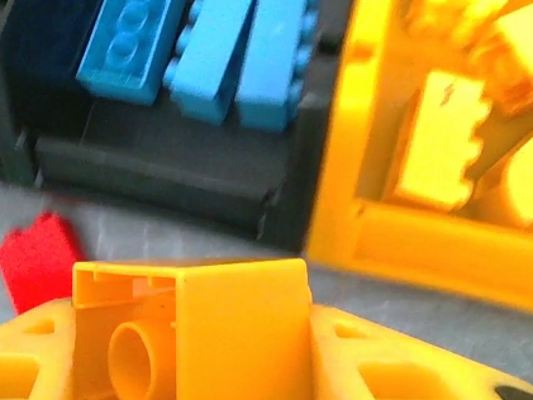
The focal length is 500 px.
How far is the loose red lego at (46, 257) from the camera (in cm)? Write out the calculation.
True size ~ 3.5 cm
Endpoints: (2, 275), (81, 245)
Size in pixels = sqrt((81 - 2)**2 + (275 - 245)**2) = 85 px
Depth = focal length * true size / size in pixels = 500 * 3.5 / 85 = 20.6 cm
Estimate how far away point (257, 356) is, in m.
0.08
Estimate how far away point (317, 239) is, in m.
0.17
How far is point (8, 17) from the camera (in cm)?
16.7
